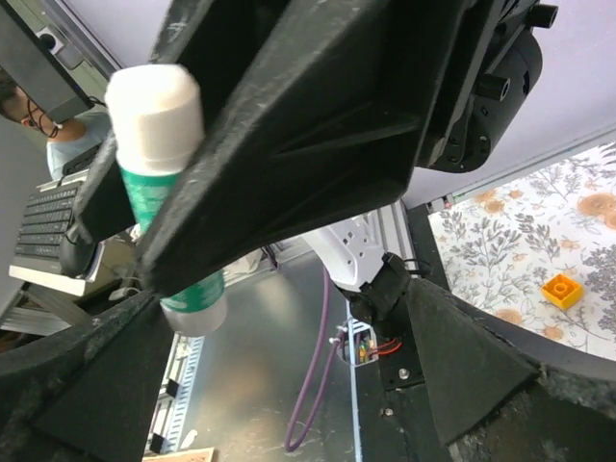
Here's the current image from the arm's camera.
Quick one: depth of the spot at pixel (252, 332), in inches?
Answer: Around 31.6 inches.
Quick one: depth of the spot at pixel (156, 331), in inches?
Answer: Around 4.9 inches.
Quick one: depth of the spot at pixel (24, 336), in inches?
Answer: Around 96.1 inches.
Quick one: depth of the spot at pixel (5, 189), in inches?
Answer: Around 80.0 inches.
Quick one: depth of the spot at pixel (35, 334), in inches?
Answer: Around 91.1 inches.
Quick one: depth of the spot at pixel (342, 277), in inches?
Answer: Around 20.9 inches.
